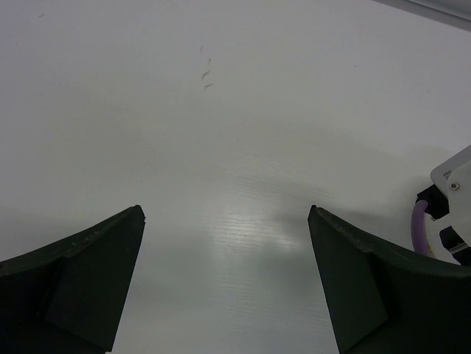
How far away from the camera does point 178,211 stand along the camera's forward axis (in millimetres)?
353

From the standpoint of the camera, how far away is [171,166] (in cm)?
36.3

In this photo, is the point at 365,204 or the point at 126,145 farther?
the point at 365,204

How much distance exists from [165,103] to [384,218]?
34.2 centimetres

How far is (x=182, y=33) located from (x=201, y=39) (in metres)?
0.03

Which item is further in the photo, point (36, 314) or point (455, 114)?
point (455, 114)

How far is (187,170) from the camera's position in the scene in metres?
0.37

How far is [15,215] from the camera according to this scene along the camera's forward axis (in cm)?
31.8

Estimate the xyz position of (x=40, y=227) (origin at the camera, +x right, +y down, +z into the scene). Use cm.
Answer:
(-22.1, 5.6, 32.0)

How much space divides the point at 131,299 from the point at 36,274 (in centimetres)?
28.4

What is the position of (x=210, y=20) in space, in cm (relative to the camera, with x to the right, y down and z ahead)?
(-4.1, -23.0, 42.0)

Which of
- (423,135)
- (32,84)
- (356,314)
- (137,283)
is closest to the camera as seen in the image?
(356,314)

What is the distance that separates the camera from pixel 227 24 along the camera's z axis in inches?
16.70

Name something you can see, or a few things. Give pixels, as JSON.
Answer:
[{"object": "purple cable", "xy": [420, 220]}]

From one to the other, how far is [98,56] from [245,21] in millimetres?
217

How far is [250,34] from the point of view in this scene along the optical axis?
1.405ft

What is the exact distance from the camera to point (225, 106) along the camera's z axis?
395 millimetres

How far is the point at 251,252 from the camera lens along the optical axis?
1.180ft
